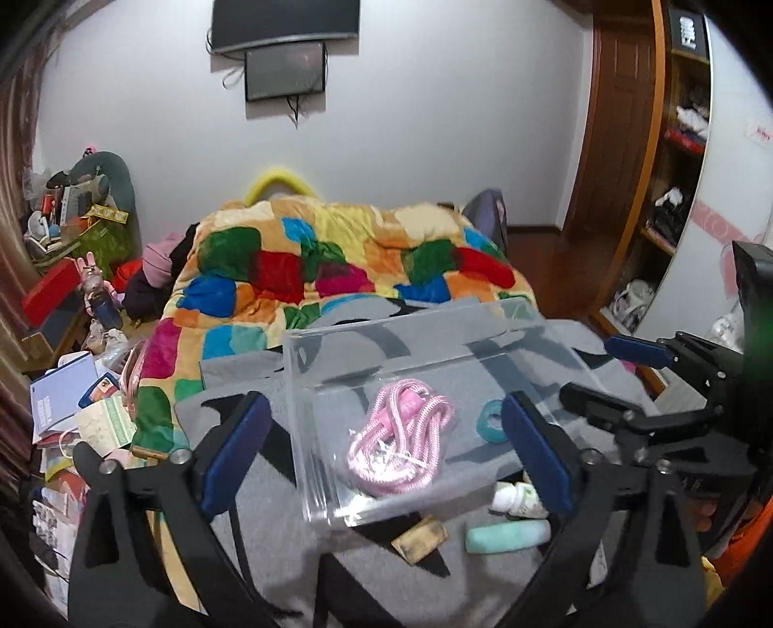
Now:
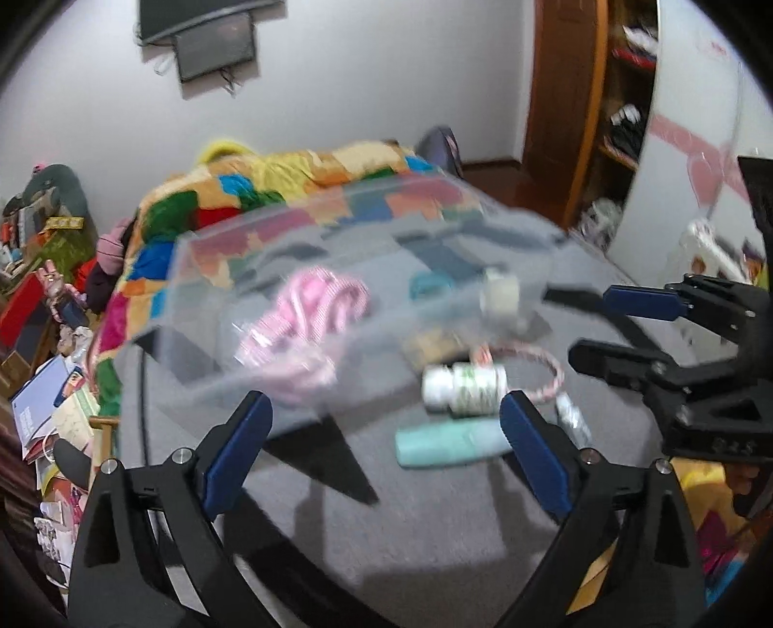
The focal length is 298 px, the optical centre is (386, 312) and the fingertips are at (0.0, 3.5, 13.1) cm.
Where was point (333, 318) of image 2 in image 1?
[426, 431]
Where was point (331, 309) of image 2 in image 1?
[425, 423]
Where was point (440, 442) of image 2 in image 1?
[500, 537]
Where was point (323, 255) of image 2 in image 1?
[405, 353]
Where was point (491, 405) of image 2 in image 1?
[539, 513]
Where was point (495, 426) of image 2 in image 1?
[540, 526]
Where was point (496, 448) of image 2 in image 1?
[539, 540]
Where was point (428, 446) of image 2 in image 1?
[491, 540]
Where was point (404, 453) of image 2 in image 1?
[472, 544]
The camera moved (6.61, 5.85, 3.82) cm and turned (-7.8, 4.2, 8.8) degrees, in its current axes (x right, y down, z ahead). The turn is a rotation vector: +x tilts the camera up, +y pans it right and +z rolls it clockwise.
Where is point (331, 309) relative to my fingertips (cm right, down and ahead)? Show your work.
Match in image 1: (425, 423)
Lens distortion: small
Without the rotation = (425, 423) rotated by (7.8, -4.2, -8.8) degrees = (415, 373)
Disparity in x = 415 − 331 = 84 px
Pixels from centre = 415 − 386 = 29 px
Depth = (focal length × move right − pixels from centre × move ahead) / disparity = (298 × 6.61 − 29 × 3.82) / 84 = (1969.78 − 110.78) / 84 = 1859 / 84 = 22.1 cm
Right of the camera = (x − centre x) × depth / focal length = (331 − 386) × 22.1 / 298 = -4.1 cm
Down from the camera = (y − centre y) × depth / focal length = (309 − 312) × 22.1 / 298 = -0.2 cm
From the fingertips = (right, down, depth) − fingertips = (-4.1, -0.2, 22.1) − (0.0, 3.5, 13.1) = (-4.1, -3.7, 9.0) cm
Between the fingers? no
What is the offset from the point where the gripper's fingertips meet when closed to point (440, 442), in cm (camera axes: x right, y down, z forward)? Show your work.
Match in image 1: (500, 537)
Lens distortion: too large to triangulate
Estimated depth ≈ 15.2 cm
Right of the camera ≈ 3.0 cm
Down from the camera ≈ 7.3 cm
From the fingertips = (right, down, depth) − fingertips = (3.0, 7.3, 15.2) − (0.0, 3.5, 13.1) = (3.0, 3.8, 2.1) cm
Between the fingers? no
